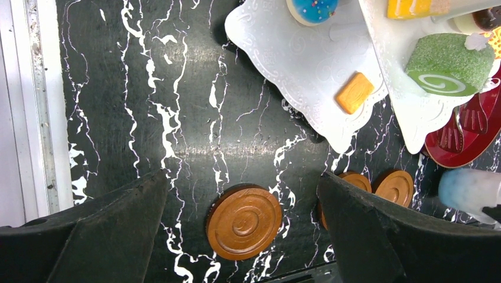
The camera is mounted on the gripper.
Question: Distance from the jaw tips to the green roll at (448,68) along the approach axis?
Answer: 9.5 centimetres.

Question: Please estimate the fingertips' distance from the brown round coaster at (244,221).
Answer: 22.5 centimetres.

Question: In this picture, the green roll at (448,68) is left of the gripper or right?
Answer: Right.

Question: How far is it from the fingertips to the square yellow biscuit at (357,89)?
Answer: 29.0 centimetres.

